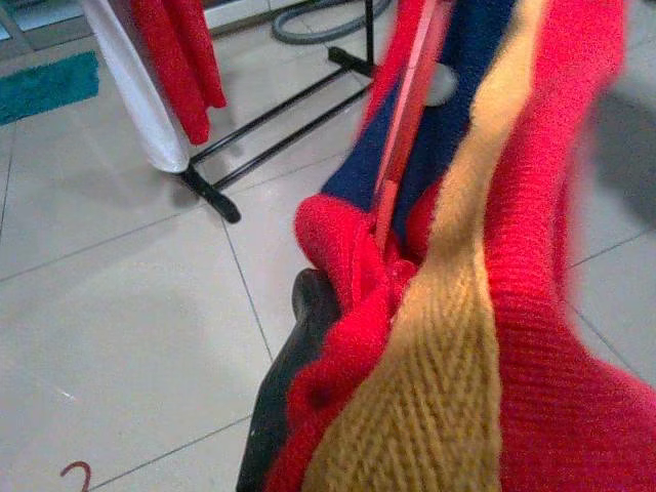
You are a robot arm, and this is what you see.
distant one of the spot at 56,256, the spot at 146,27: The spot at 56,256.
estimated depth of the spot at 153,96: 81.2 cm.
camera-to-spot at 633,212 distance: 86.8 cm.
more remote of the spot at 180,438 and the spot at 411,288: The spot at 180,438.
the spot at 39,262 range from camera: 102.7 cm.
